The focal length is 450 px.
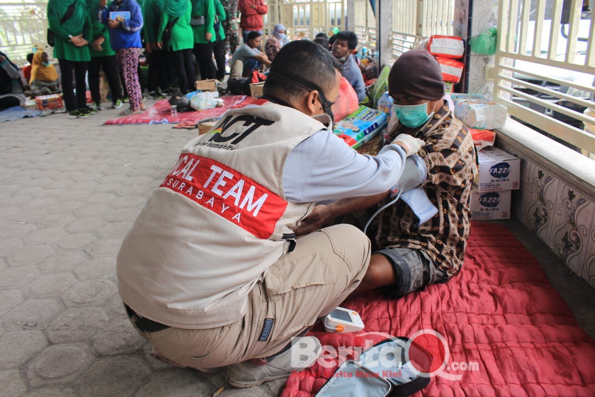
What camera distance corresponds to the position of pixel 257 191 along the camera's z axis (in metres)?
1.37

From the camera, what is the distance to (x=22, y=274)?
8.50 feet

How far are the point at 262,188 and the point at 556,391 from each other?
1314mm

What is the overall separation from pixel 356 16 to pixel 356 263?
30.5 ft

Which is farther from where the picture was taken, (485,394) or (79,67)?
(79,67)

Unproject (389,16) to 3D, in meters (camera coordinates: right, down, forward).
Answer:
(1.33, -2.65, 6.52)

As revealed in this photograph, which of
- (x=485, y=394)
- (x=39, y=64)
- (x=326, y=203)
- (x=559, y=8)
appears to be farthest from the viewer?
(x=39, y=64)

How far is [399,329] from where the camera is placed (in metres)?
2.01

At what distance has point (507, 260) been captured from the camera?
8.25 feet

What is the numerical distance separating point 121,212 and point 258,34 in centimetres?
626

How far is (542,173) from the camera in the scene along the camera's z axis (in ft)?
8.72

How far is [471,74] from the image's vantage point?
3.60 m

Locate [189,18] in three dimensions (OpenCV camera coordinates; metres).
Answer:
(-1.90, -3.16, 7.88)

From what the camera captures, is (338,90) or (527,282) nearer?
(338,90)

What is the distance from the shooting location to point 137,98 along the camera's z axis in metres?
7.32

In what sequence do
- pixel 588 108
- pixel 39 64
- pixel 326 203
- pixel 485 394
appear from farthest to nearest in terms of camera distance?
pixel 39 64, pixel 588 108, pixel 326 203, pixel 485 394

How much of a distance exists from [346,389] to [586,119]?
193 cm

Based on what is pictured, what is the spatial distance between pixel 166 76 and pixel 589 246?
27.5 ft

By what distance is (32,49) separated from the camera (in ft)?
33.9

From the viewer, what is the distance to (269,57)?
8.86m

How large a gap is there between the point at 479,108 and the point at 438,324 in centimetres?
167

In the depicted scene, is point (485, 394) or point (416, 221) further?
point (416, 221)

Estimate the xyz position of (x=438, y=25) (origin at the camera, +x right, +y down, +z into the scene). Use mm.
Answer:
(1506, -1844, 4785)
